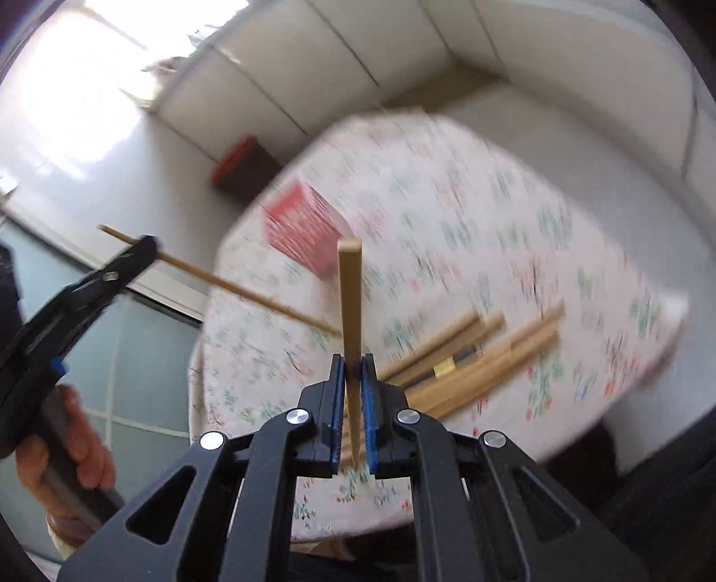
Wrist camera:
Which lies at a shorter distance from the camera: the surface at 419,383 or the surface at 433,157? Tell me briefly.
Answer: That would be the surface at 419,383.
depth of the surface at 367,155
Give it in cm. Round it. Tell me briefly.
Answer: Depth: 46 cm.
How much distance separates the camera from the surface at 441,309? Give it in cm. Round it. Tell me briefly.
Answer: Estimated at 26 cm.
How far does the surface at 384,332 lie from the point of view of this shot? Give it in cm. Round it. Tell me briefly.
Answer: The surface at 384,332 sits about 29 cm away.
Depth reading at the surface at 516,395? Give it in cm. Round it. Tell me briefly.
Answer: The surface at 516,395 sits about 19 cm away.
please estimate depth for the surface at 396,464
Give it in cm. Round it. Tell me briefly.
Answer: It's roughly 6 cm from the lens.
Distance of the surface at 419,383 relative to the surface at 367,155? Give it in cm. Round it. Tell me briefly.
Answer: approx 40 cm
